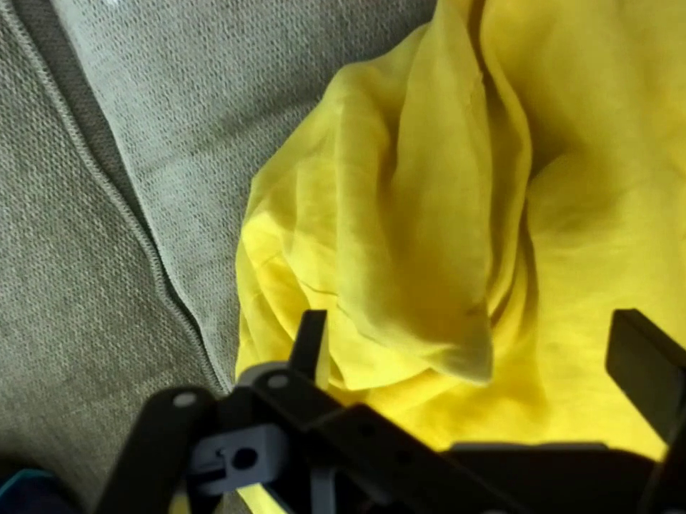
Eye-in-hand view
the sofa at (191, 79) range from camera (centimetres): 30.8
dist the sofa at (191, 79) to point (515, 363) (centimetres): 23.5
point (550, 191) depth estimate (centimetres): 20.2
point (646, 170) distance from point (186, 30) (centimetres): 24.7
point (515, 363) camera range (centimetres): 21.6
